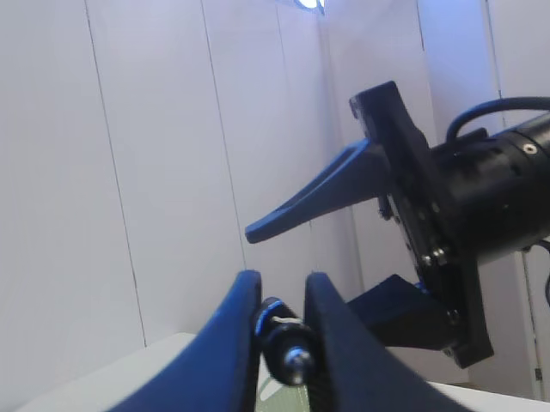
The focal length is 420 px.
(1) i need the depth for the black pen near 284,338
(Unit: centimetres)
Solution: 9 centimetres.
(2) Does point 132,268 lie farther from the camera than point 366,70? Return a boolean.
Solution: False
(3) Depth to point 106,228, please. (Unit: centimetres)
Solution: 106 centimetres.
